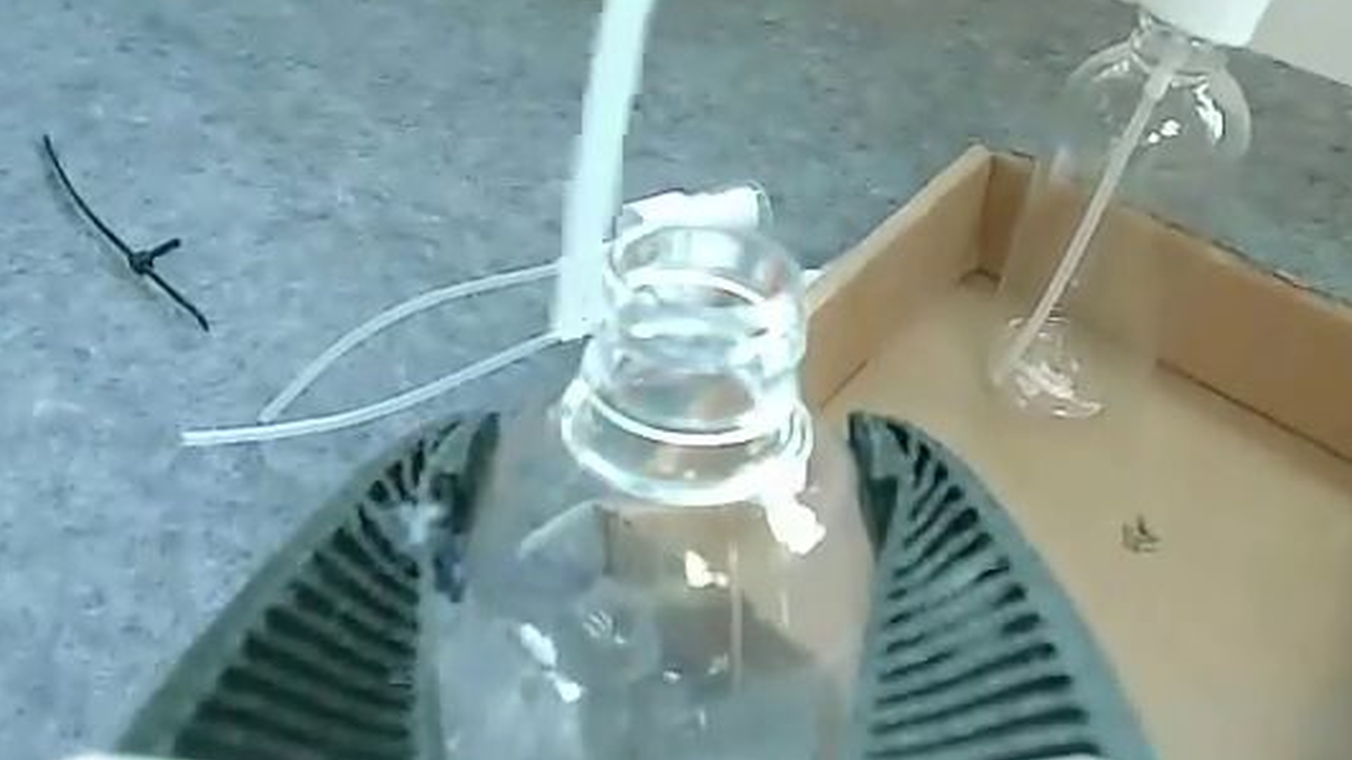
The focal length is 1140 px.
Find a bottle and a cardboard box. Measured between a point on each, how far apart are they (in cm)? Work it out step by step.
Bottle: pixel (1149, 138), depth ≈ 24.3 cm
Cardboard box: pixel (1274, 540), depth ≈ 26.7 cm
Offset in the image plane ≈ 9.9 cm
Depth offset = 26.7 − 24.3 = 2.4 cm
Distance = √(offset in the image plane² + depth offset²) = √(9.9² + 2.4²) = 10.2 cm
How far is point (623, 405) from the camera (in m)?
0.106
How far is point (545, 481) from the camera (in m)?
0.108
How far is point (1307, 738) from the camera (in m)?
0.230
